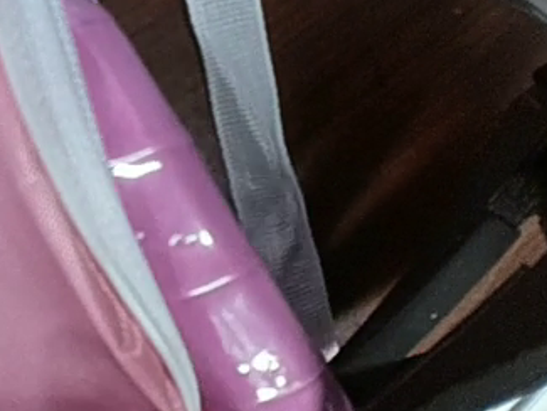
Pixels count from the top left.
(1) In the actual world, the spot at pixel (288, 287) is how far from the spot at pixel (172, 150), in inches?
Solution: They're about 2.3 inches apart.
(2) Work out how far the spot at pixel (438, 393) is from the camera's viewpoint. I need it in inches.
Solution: Looks like 3.4 inches.
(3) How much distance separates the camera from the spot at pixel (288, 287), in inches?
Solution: I'd say 5.5 inches.
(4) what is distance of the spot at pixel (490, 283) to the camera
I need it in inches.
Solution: The camera is 6.6 inches from the spot at pixel (490, 283).
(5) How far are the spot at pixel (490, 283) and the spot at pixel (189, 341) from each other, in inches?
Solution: Somewhere around 4.3 inches.
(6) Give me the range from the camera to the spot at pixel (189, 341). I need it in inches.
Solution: Approximately 3.8 inches.
